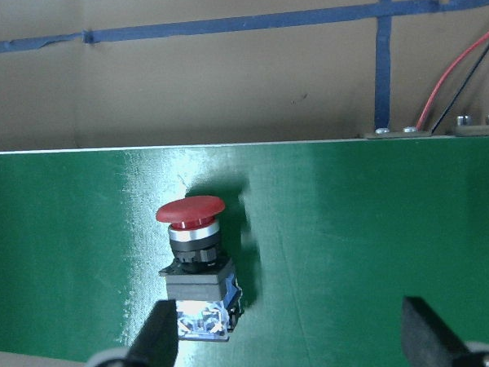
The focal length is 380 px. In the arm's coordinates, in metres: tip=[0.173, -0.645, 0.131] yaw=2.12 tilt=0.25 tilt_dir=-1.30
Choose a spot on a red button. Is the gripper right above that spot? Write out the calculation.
Red button: at (189, 212)
Going straight down, the gripper lands at: (306, 263)
Offset right in the image ≈ -0.061 m
Offset up in the image ≈ 0.034 m
Image right, in the arm's axes = (cos(yaw), sin(yaw)) = (cos(2.12), sin(2.12)) = (-0.522, 0.853)
Image up, in the arm's axes = (-sin(yaw), cos(yaw)) = (-0.853, -0.522)
Move = offset right * image right + offset up * image up = -0.061 * (-0.522, 0.853) + 0.034 * (-0.853, -0.522) = (0.003, -0.070) m
Target = tip + move = (0.173, -0.645) + (0.003, -0.070) = (0.176, -0.715) m
Distance to move = sqrt(0.003^2 + (-0.070)^2) = 0.070 m
Lined up (within 0.02 m)? 0.070 >= 0.02, so no
